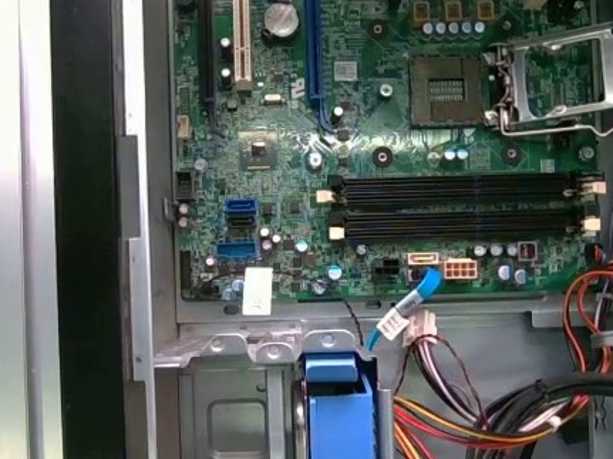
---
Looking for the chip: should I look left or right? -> right
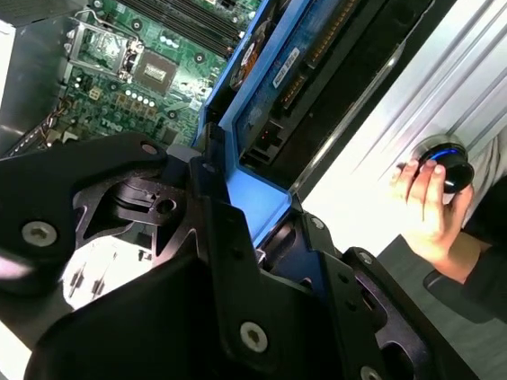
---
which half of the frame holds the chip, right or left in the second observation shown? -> left
